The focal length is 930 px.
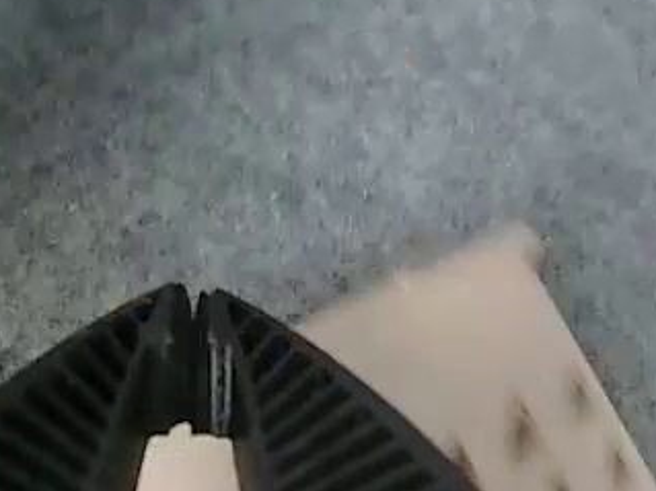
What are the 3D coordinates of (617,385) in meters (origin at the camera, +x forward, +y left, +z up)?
(0.302, -0.088, -0.042)

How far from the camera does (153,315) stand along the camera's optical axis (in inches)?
4.86

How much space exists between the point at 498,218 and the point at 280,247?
72 millimetres

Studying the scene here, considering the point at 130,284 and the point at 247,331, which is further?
the point at 130,284

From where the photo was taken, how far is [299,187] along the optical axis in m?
0.28

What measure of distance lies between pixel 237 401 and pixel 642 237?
23.3 centimetres

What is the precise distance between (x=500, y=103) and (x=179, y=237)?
0.12 metres

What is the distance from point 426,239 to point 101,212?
0.10 meters

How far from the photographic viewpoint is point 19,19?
0.835ft

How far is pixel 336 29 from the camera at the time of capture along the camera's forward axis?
0.29 meters

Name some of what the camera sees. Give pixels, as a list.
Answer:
- basket (508, 370)

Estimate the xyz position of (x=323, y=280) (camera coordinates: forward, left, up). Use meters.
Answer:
(0.278, 0.001, -0.010)

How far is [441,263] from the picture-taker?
0.29 m

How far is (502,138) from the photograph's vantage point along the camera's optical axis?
306mm

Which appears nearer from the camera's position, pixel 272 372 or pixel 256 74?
pixel 272 372

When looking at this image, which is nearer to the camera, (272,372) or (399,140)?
(272,372)

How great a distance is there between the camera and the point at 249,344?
12.3cm

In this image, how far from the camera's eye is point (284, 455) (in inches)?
3.98
